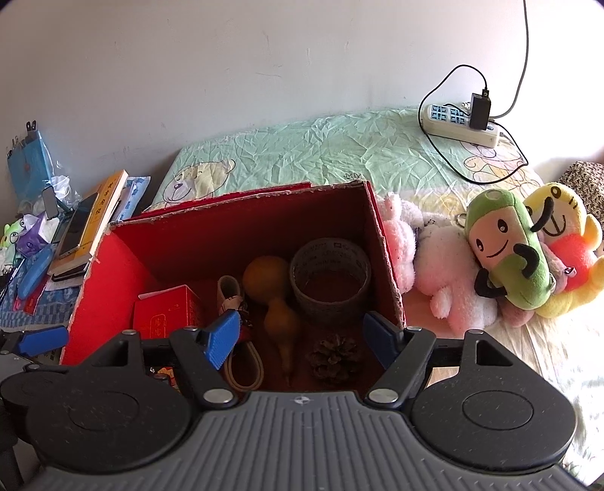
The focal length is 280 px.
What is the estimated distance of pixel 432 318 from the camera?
0.278 meters

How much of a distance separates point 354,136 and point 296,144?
0.116 meters

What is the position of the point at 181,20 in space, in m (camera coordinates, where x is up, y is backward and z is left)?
(0.452, -0.393, 0.246)

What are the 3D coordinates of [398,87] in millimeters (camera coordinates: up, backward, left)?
(356, -542, -216)

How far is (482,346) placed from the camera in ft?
0.245

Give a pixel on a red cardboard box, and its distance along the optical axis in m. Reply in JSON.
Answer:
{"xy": [102, 287], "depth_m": 0.246}

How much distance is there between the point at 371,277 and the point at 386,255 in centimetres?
7.2

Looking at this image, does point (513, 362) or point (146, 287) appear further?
point (146, 287)

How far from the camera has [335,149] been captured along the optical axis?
19.93 inches

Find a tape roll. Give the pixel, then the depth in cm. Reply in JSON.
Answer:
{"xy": [330, 280], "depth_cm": 32.9}

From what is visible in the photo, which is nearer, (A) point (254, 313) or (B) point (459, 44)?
(A) point (254, 313)

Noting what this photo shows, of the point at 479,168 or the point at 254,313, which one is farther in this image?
the point at 479,168

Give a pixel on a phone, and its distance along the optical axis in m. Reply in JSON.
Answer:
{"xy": [76, 226], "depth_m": 0.451}

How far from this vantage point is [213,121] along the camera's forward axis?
59.0 centimetres

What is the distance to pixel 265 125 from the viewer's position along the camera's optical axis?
0.611 meters

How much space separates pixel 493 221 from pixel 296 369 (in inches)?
9.44

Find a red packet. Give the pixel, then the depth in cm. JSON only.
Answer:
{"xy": [166, 313], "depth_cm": 28.1}

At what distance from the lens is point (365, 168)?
459mm

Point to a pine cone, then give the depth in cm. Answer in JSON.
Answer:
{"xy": [334, 357], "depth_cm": 23.2}

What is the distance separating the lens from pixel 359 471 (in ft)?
0.117

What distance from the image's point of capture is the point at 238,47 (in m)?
0.461

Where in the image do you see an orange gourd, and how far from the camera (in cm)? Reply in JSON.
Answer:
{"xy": [275, 298], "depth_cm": 28.8}

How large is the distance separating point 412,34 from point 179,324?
0.661 m
